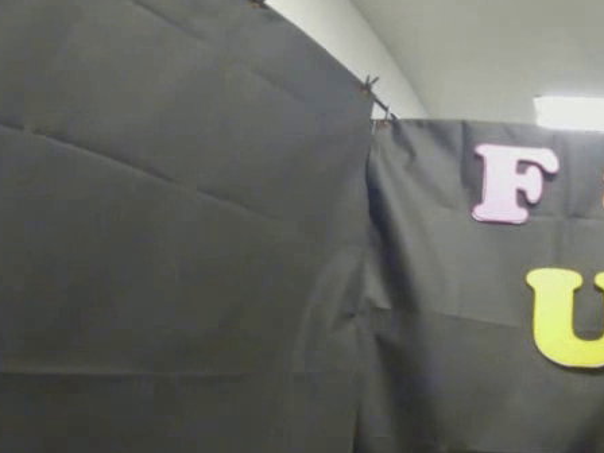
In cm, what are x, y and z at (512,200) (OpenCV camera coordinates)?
(70.3, -13.0, 134.9)

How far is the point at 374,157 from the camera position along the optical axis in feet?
4.856

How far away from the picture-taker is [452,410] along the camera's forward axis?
1.117m

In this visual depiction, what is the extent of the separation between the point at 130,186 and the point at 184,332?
314 millimetres

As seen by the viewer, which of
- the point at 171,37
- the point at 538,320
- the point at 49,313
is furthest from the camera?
the point at 538,320

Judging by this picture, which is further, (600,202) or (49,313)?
(600,202)

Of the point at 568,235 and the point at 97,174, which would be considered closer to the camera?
the point at 97,174

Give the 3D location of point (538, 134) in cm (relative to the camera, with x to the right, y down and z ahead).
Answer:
(83.3, -43.5, 140.1)

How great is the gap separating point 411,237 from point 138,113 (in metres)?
0.943

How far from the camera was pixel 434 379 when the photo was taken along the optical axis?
1173 mm

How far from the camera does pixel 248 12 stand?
99.4 centimetres

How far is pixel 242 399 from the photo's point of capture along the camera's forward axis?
85.2cm

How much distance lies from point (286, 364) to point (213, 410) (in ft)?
0.873

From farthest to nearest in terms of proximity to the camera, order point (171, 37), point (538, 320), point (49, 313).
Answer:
1. point (538, 320)
2. point (171, 37)
3. point (49, 313)

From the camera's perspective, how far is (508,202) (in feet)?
4.433

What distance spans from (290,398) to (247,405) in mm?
161

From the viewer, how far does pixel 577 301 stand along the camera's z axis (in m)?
1.123

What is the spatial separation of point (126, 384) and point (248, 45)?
88.2 centimetres

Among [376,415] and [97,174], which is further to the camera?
[376,415]

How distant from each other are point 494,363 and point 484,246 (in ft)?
1.407

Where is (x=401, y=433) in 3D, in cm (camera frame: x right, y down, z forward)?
(29.0, 71.6, 115.3)

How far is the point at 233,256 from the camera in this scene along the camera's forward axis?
0.904 meters

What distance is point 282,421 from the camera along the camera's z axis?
3.102 feet
